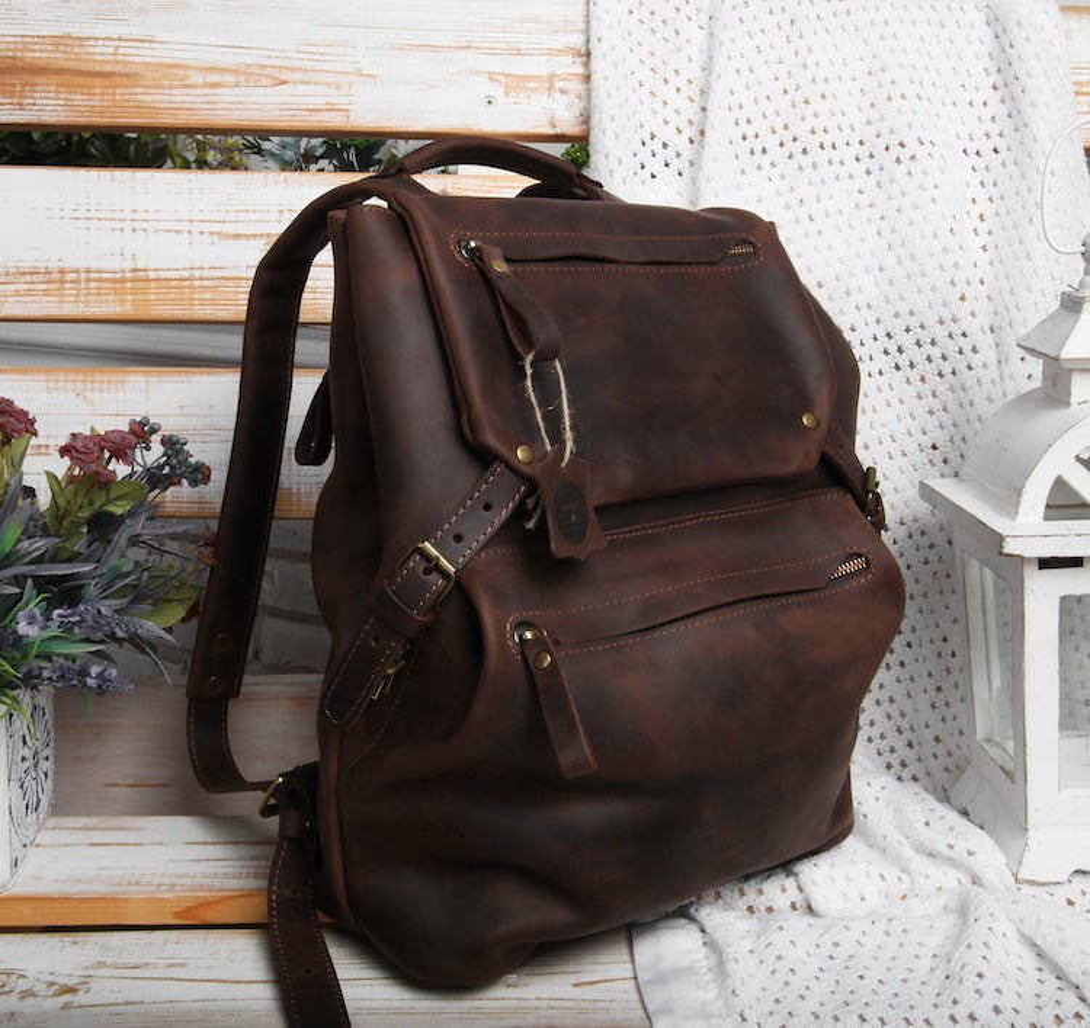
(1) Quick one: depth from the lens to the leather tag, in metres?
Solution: 0.898 m
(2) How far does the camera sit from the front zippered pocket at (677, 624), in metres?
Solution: 0.921 m
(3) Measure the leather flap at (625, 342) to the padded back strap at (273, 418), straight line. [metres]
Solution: 0.227 m
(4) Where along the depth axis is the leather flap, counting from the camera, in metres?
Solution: 0.954 m
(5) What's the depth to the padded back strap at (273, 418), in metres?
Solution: 1.068 m
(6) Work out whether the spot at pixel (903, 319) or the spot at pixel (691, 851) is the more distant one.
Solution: The spot at pixel (903, 319)
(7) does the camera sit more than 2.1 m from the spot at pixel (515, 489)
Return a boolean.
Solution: False
